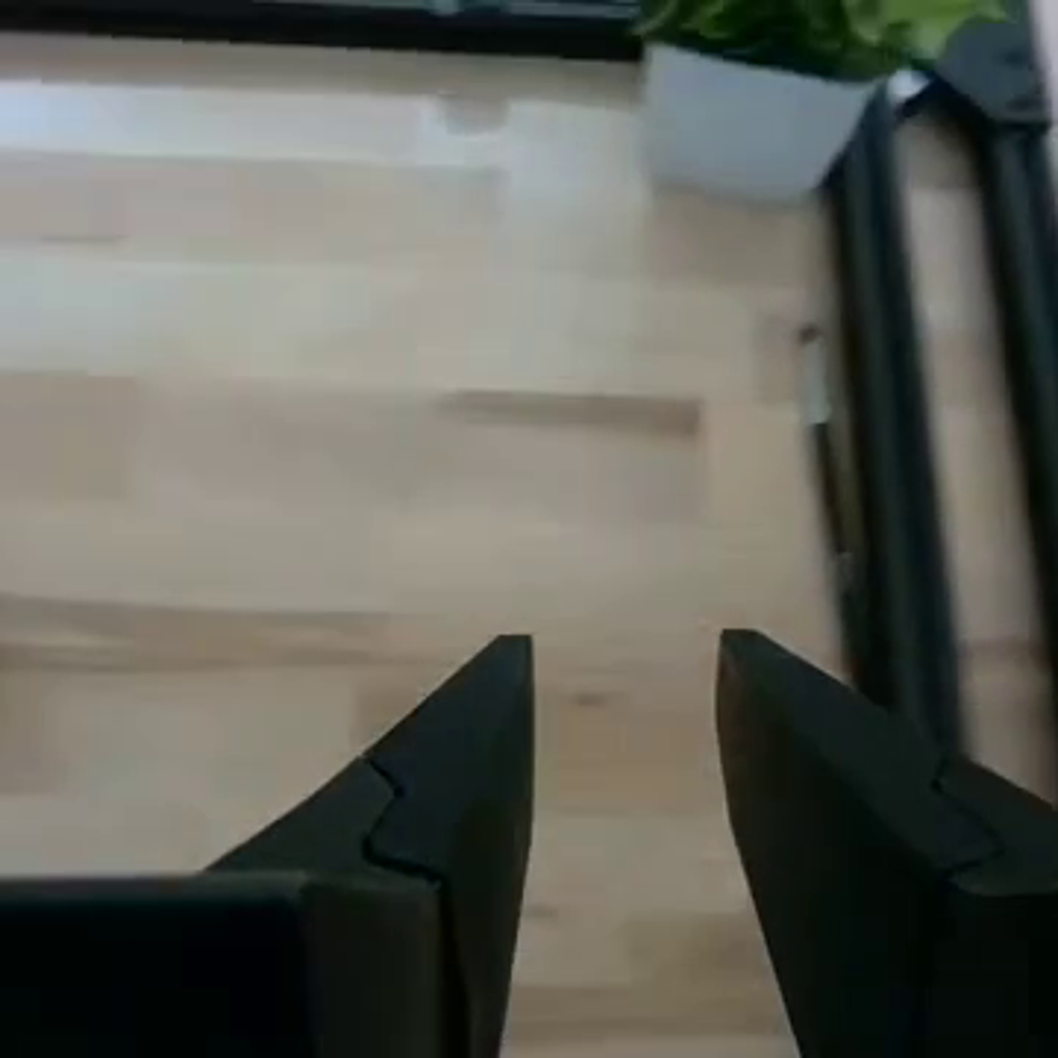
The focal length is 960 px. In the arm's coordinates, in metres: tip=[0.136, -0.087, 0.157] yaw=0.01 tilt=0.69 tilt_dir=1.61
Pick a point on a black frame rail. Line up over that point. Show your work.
Black frame rail: pixel (985, 74)
Where the gripper would land: (606, 791)
Gap right in the picture: about 0.135 m
Gap up in the picture: about 0.240 m
Picture right, in the arm's axes = (cos(yaw), sin(yaw)) = (cos(0.01), sin(0.01)) = (1.000, 0.010)
Picture up, in the arm's axes = (-sin(yaw), cos(yaw)) = (-0.010, 1.000)
Move = gap right * picture right + gap up * picture up = 0.135 * (1.000, 0.010) + 0.240 * (-0.010, 1.000) = (0.133, 0.241) m
Target = tip + move = (0.136, -0.087) + (0.133, 0.241) = (0.269, 0.154) m
Length of the move = sqrt(0.133^2 + 0.241^2) = 0.275 m
Lined up before moving (within 0.02 m)? 0.275 >= 0.02, so no
